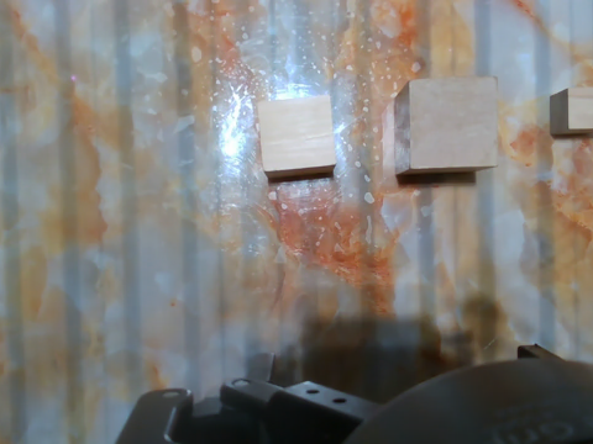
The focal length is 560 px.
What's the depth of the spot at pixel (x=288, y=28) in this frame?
about 16.7 inches

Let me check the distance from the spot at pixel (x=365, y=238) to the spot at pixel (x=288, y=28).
about 6.7 inches

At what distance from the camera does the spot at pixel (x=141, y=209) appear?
about 16.8 inches

